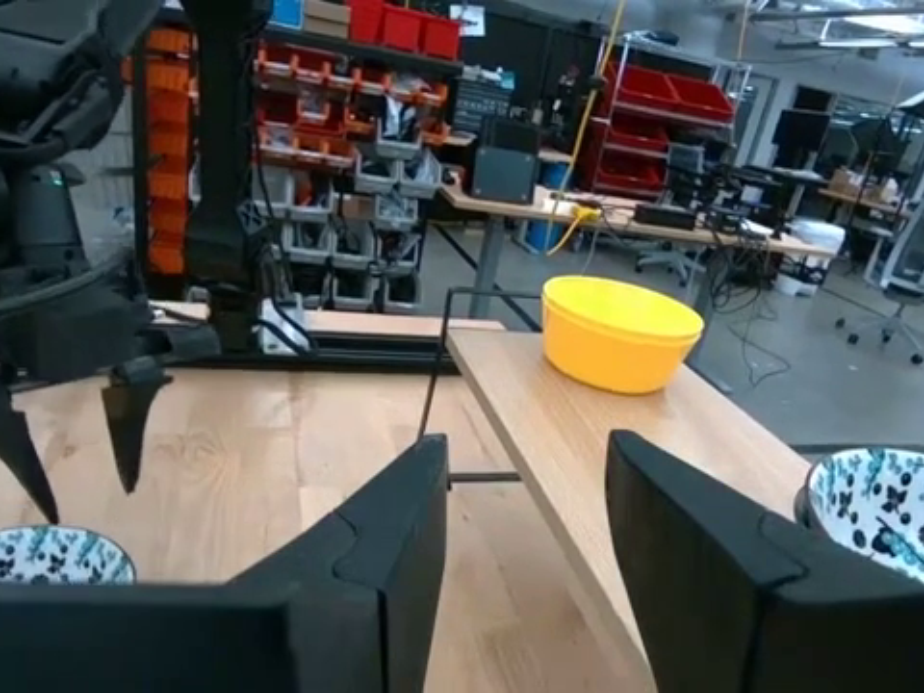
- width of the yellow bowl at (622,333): 10 cm
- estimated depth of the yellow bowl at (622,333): 41 cm
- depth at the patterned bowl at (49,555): 35 cm
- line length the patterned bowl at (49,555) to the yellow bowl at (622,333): 38 cm
